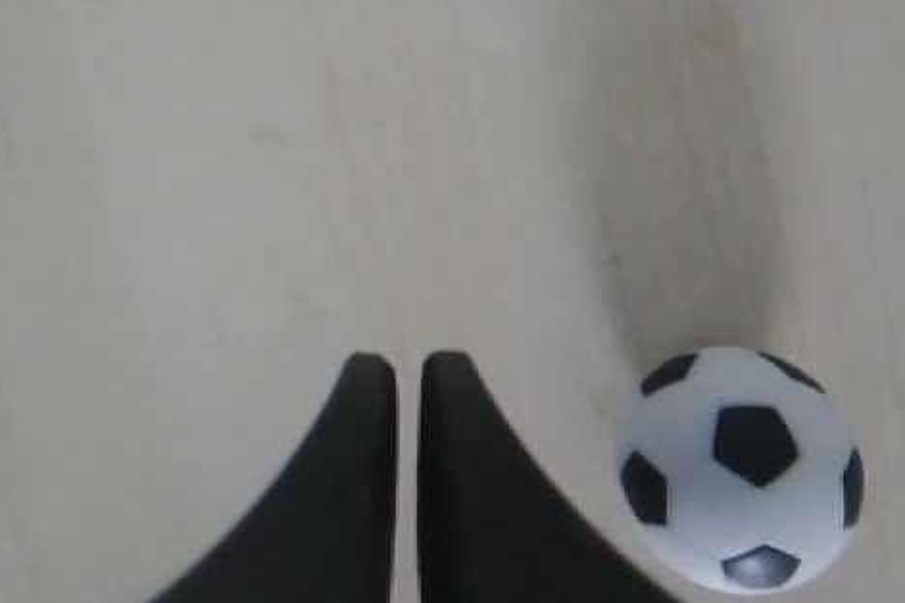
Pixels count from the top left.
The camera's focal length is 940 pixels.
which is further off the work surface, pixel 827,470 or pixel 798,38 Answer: pixel 827,470
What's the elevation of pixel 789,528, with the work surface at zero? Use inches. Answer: 1.3 inches
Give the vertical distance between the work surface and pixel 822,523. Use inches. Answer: 1.3 inches
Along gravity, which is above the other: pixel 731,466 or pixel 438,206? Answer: pixel 731,466
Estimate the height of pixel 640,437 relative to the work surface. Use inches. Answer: 0.9 inches
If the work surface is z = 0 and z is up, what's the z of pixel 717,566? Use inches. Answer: 1.3 inches
